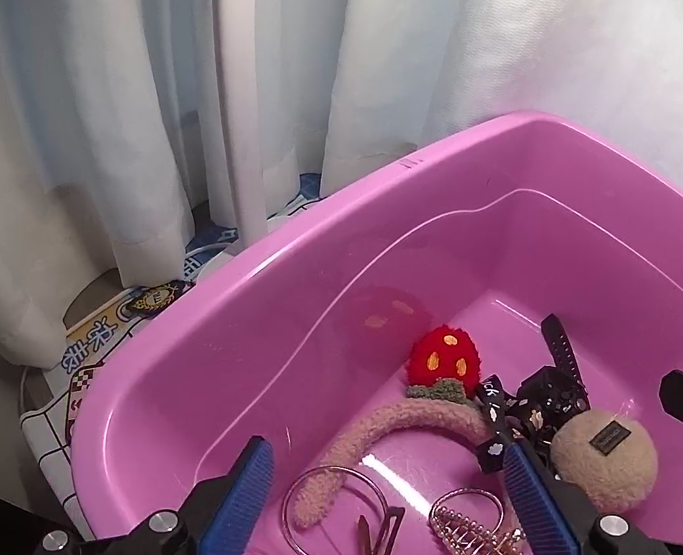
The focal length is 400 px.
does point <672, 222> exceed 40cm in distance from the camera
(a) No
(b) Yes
(a) No
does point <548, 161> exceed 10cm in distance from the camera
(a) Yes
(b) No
(a) Yes
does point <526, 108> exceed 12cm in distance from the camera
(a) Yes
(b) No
(a) Yes
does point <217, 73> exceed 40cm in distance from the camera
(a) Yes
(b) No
(b) No
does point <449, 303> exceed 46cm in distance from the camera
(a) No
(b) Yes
(a) No
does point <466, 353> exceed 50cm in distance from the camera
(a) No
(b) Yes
(a) No
